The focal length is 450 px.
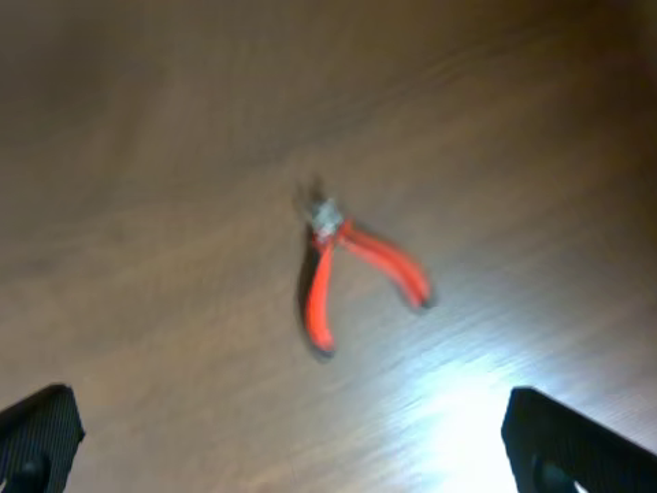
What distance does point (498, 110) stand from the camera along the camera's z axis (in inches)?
12.82

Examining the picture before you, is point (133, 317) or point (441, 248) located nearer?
point (133, 317)

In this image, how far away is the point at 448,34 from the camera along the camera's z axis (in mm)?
318

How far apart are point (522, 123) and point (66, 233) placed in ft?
1.07

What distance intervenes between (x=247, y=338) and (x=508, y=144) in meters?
0.23

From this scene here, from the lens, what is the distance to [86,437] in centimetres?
28.8

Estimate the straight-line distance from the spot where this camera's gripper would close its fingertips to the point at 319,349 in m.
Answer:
0.22

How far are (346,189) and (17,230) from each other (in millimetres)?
225

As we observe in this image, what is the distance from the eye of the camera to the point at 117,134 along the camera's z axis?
0.939 ft

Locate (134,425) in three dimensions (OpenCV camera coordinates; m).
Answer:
(-0.133, 0.123, 0.293)

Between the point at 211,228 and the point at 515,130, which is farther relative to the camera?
the point at 515,130

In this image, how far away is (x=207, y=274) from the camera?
0.30 metres

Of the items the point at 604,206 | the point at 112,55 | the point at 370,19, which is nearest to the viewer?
the point at 112,55

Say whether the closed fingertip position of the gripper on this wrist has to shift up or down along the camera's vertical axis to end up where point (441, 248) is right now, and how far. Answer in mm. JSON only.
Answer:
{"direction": "up", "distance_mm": 33}

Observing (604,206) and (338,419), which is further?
(604,206)

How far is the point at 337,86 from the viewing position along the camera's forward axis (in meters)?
0.31

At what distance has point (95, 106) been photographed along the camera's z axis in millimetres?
284

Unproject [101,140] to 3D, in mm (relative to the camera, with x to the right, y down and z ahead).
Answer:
(-152, -72, 285)

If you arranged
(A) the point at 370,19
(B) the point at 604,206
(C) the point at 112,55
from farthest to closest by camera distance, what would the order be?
(B) the point at 604,206 → (A) the point at 370,19 → (C) the point at 112,55

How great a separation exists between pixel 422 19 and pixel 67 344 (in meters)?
0.33

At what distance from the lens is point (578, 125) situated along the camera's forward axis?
0.34 meters

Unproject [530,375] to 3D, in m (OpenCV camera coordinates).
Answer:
(0.145, 0.093, 0.334)

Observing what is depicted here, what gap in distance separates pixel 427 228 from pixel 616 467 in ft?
0.85

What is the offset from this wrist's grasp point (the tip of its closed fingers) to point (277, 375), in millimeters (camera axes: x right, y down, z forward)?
(-27, 55, 212)

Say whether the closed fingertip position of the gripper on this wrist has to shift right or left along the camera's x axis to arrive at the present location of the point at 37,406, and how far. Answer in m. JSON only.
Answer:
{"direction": "left", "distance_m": 0.044}

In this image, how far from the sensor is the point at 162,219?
0.29 metres
